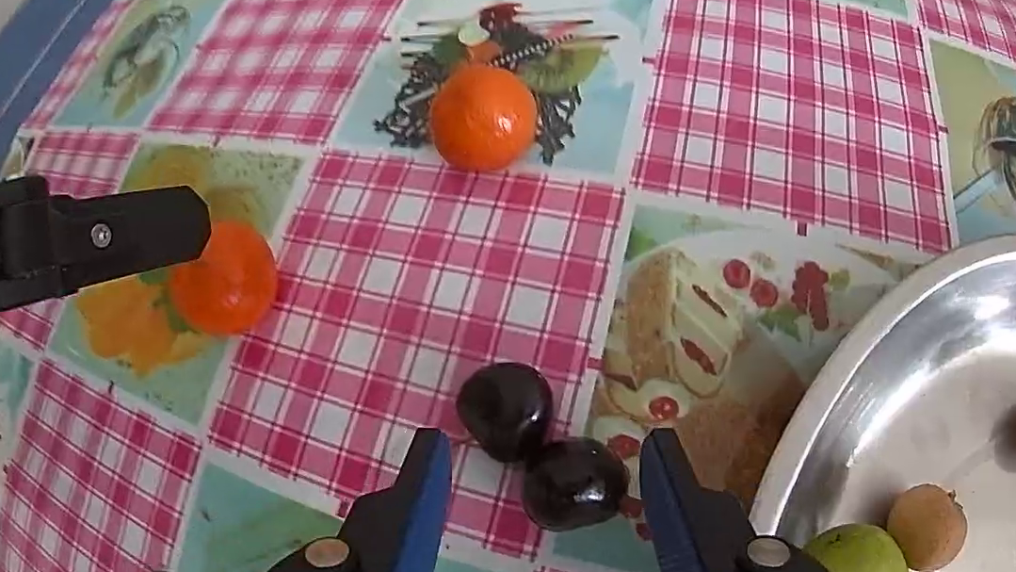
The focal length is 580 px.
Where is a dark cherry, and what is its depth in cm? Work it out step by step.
Position in the image: (508, 399)
Opposite edges: (474, 436), (546, 380)
Span in the image = sqrt((546 - 474)^2 + (436 - 380)^2) = 91 px
Physical span ≈ 2.5 cm
Distance from the camera = focal length * physical span / span in the image = 580 * 2.5 / 91 = 15.9 cm
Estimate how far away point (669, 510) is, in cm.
9.5
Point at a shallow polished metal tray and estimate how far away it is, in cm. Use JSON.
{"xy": [931, 386], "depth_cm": 15.3}
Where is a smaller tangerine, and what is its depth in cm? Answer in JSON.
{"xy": [220, 292], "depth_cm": 16.8}
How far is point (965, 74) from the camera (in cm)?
19.7
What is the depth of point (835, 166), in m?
0.190
